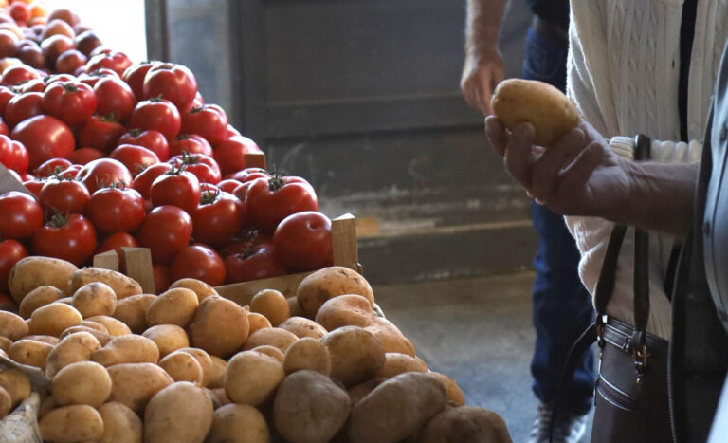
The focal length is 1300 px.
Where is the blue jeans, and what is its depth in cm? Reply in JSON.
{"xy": [556, 267], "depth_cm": 255.0}
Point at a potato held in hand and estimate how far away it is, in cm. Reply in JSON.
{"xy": [535, 108], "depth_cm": 136.3}
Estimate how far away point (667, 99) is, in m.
1.511
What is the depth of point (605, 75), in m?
1.553
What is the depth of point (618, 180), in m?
1.353
